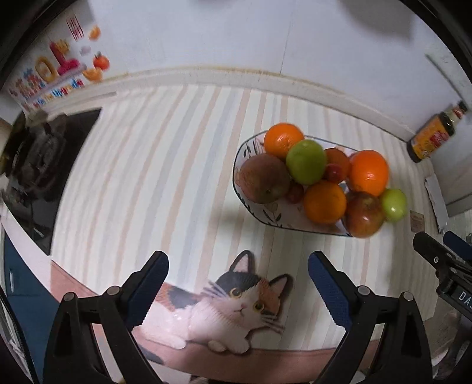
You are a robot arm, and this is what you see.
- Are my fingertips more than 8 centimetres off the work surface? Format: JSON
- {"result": true}
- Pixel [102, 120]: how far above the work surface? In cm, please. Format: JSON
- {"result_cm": 0.0}
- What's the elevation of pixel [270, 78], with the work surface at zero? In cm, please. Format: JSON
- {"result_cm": 3.8}
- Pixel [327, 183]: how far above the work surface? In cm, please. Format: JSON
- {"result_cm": 5.4}
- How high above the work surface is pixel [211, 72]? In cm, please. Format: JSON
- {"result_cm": 3.6}
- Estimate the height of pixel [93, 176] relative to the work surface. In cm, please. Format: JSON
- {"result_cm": 0.0}
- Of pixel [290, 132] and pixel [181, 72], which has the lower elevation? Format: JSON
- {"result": "pixel [181, 72]"}
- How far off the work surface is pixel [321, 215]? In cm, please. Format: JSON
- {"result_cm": 4.5}
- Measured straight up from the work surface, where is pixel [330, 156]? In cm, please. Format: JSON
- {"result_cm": 5.7}
